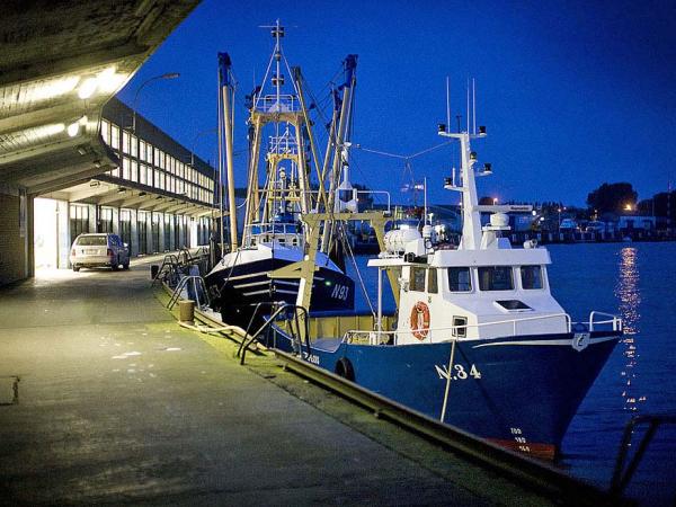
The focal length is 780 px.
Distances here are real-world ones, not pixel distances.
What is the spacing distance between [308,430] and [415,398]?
5.79m

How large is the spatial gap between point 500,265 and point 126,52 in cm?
764

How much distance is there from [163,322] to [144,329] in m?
1.24

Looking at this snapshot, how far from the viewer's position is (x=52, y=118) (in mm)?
19203

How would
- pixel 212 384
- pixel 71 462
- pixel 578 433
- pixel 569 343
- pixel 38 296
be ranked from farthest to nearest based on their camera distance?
pixel 38 296
pixel 578 433
pixel 569 343
pixel 212 384
pixel 71 462

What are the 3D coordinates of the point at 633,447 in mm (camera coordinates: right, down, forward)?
(6435, 4229, 17031)

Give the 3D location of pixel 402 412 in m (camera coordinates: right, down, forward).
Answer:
(0.65, 1.60, 7.87)

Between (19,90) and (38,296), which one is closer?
(19,90)

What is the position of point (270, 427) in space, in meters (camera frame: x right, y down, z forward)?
(-0.68, 1.76, 7.92)

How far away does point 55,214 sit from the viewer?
4059 cm

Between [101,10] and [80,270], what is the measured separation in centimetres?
2934

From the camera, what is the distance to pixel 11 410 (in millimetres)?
8797

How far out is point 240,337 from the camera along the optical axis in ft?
48.3

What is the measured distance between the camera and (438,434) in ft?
23.5

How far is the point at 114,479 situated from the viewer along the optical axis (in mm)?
6184

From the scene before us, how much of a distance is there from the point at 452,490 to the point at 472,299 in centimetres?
842

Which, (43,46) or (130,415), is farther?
(43,46)

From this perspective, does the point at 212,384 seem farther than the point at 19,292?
No

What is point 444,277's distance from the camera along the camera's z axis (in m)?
14.1

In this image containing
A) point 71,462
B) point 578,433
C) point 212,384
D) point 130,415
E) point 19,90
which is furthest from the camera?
point 578,433

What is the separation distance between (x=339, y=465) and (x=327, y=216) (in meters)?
11.9

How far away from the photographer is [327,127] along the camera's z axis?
32.4 m

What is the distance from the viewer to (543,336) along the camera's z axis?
12.1 m
